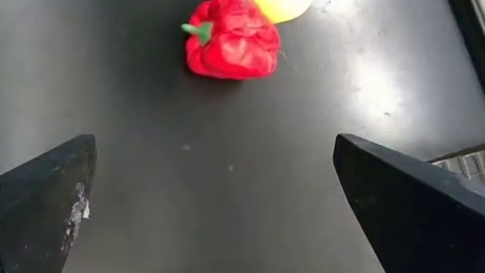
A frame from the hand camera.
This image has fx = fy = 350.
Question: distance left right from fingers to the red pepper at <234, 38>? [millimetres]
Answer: 19 millimetres right.

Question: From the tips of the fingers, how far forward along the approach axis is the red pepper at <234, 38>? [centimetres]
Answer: 16.6 centimetres.

